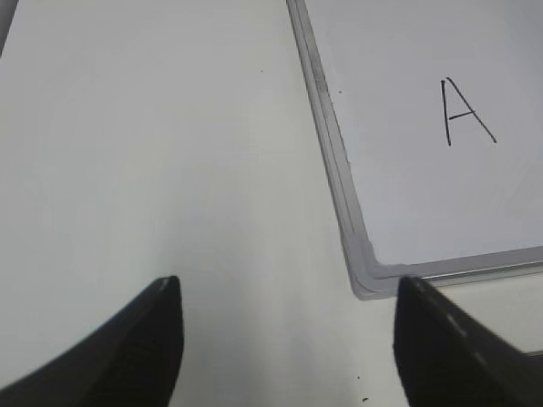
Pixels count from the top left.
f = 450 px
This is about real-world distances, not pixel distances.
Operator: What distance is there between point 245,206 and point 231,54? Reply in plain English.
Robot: That's roughly 19.8 cm.
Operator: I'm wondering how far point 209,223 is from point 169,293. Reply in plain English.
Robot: 28.3 cm or so.
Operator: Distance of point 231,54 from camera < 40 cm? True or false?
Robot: false
